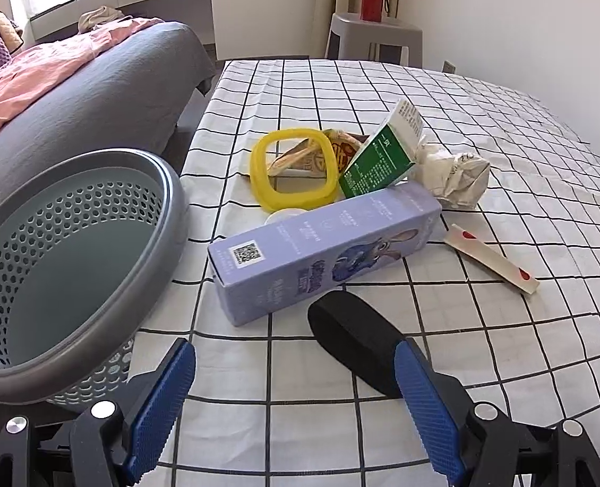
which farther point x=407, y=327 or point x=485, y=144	point x=485, y=144
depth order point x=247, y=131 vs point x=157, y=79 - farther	point x=157, y=79
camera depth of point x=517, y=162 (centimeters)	33.9
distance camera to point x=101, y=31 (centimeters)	69.7
